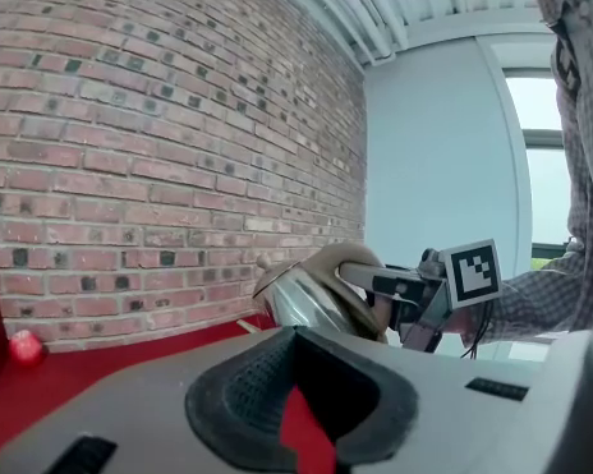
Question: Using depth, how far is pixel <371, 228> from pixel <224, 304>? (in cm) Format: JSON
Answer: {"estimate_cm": 119.7}

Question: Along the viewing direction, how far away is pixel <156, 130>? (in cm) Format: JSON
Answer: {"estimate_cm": 39.7}

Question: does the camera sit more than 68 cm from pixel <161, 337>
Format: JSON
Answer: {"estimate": false}

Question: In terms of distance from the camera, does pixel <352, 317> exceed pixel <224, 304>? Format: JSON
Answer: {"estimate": false}

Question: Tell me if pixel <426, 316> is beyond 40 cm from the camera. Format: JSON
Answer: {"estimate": false}

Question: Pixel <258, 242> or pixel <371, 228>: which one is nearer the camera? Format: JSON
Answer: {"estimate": "pixel <258, 242>"}

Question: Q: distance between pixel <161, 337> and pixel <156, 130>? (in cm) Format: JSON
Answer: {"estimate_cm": 56.7}

